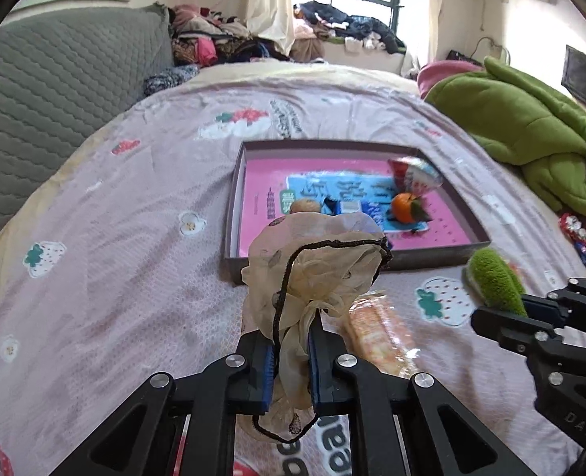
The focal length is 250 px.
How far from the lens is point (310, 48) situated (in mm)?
1980

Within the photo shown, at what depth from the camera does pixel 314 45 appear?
196.9 centimetres

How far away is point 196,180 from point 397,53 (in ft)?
9.80

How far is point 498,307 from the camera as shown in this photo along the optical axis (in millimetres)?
97

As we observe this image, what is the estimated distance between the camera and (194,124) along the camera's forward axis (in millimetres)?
461

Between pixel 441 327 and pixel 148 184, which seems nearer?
pixel 441 327

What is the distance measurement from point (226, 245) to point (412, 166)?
0.25m

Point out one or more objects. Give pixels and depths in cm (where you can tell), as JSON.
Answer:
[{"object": "green blanket", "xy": [530, 142]}, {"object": "shallow box", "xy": [234, 198], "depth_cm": 27.2}, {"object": "beige stocking", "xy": [318, 263], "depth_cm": 10.0}]

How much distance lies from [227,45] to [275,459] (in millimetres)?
2000

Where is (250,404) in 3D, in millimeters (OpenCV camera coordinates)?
(-13, 52, 64)

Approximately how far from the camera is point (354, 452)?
1.77 inches

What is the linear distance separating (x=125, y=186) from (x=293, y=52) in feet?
7.91

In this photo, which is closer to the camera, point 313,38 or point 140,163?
point 140,163

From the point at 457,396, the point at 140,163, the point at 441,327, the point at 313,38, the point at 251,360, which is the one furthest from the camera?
the point at 313,38

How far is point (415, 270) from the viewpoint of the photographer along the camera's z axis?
23.1 cm

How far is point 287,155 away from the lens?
0.37 m

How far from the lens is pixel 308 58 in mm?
2041

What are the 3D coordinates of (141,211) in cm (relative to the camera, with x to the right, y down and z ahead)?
(-19.3, -3.6, 27.4)
